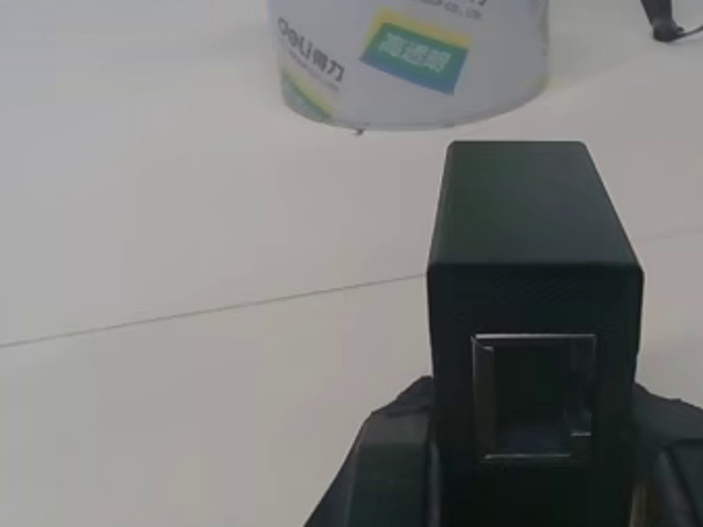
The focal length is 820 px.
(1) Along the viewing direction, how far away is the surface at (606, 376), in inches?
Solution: 2.9 in
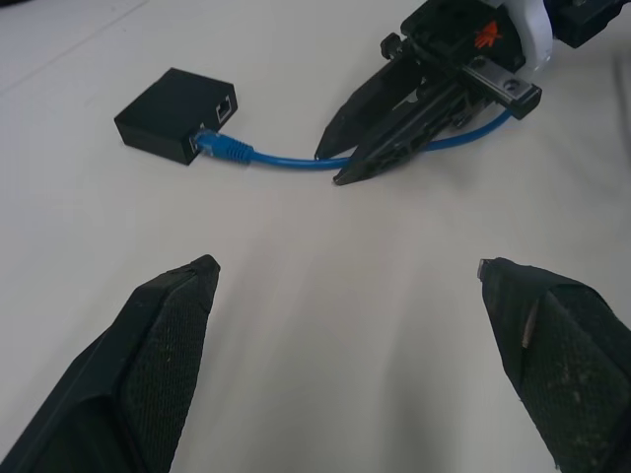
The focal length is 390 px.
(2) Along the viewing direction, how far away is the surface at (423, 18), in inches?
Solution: 7.6 in
